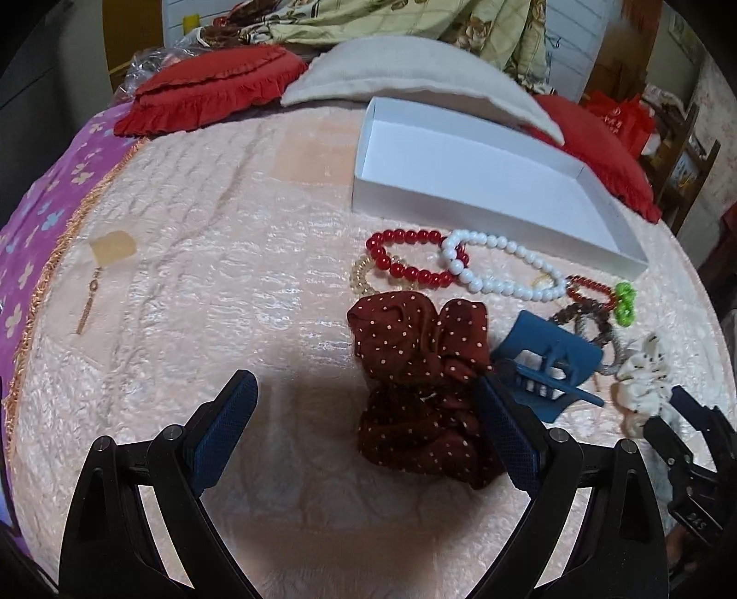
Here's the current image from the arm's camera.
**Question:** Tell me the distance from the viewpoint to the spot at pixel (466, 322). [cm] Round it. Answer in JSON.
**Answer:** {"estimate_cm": 12}

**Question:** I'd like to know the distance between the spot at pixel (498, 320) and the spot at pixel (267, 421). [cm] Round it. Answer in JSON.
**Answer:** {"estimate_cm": 15}

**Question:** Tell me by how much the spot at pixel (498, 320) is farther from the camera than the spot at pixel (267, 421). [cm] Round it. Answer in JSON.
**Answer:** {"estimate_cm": 5}

